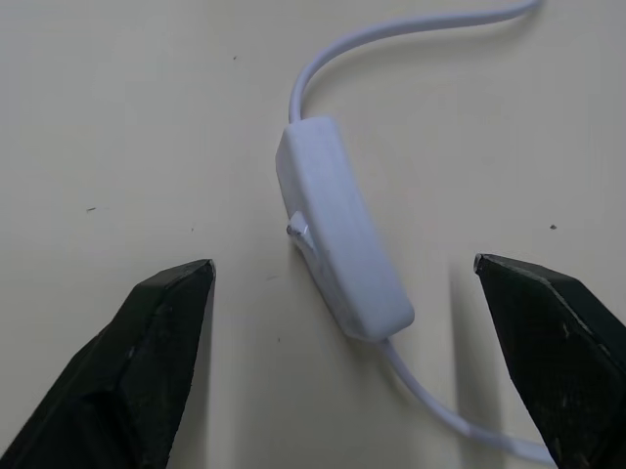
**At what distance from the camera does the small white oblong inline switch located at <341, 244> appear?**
0.088 m or so.

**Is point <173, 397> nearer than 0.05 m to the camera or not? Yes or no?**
no

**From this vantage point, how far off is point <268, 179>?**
That's 0.115 m.

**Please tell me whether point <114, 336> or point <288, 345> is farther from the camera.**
It's point <288, 345>.

